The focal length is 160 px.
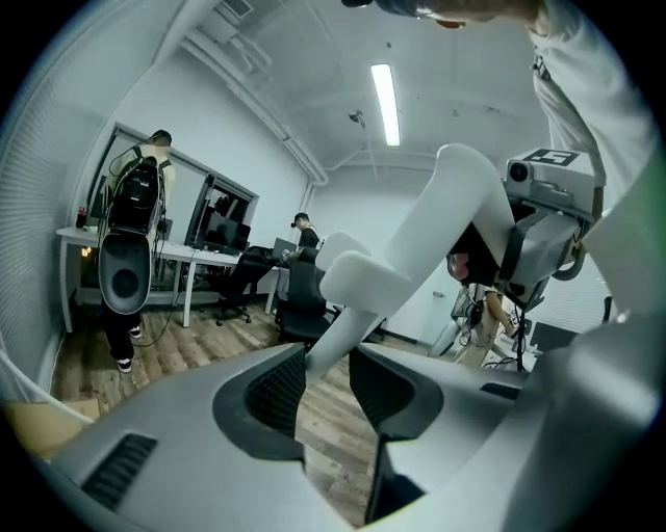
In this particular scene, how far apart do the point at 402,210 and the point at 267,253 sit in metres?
2.640

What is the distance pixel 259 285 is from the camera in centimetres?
281.0

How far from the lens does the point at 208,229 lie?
1549 mm

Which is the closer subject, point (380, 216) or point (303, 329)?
point (303, 329)

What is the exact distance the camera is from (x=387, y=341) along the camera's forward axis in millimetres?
2472

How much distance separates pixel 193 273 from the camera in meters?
1.193

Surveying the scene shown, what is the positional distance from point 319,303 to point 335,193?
2.780 metres

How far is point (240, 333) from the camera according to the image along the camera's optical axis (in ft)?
5.074

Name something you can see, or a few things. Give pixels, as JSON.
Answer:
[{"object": "handle", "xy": [401, 255]}]

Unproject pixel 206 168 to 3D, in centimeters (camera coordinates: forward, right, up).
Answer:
(150.7, -161.5, 128.2)

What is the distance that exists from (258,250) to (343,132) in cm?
277.3

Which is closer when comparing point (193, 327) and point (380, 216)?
point (193, 327)

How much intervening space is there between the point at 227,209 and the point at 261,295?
5.598 ft

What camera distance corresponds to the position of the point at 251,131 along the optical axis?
1.762 m

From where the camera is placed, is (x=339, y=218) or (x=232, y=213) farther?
(x=339, y=218)

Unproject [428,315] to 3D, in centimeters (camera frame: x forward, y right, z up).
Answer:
(250.4, 175.7, -87.4)

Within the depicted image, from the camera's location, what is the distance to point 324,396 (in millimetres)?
1033

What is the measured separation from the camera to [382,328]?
9.174 feet
